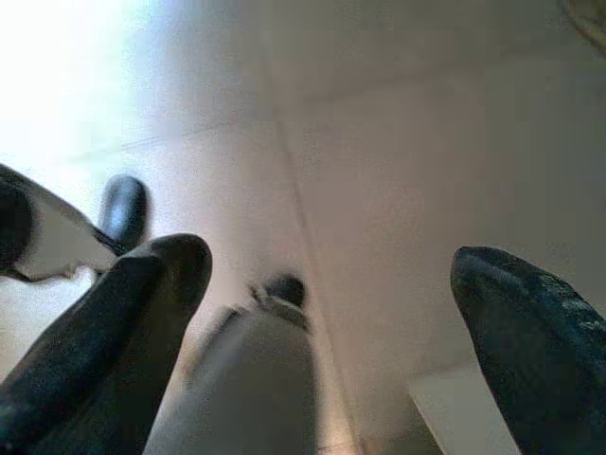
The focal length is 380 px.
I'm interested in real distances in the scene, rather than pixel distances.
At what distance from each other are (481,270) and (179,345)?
0.225ft

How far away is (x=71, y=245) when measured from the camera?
0.391m

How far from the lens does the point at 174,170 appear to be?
62.3cm

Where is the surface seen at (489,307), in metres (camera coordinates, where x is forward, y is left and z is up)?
(0.082, -0.040, -0.018)

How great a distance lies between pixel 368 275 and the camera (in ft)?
2.051

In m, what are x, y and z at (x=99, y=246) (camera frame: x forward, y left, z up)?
(0.425, 0.226, -0.027)

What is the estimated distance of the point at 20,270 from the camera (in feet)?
1.082

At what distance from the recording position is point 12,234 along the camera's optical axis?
0.302 meters

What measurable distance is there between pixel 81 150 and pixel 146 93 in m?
0.141

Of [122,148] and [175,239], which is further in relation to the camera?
[122,148]

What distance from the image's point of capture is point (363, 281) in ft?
2.052

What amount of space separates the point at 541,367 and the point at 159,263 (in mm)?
72

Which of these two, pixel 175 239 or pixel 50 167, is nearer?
pixel 175 239

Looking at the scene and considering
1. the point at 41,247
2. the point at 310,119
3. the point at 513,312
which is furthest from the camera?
the point at 310,119

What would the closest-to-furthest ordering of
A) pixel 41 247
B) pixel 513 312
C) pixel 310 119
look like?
pixel 513 312 → pixel 41 247 → pixel 310 119

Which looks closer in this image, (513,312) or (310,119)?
(513,312)

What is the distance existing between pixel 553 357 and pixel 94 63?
2.413 ft

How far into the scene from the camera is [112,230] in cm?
55.0

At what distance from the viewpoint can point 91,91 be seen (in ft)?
2.052

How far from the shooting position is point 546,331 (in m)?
0.065

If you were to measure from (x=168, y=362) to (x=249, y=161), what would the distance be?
22.03 inches

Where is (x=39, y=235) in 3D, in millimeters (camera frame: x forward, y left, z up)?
(348, 241, -11)
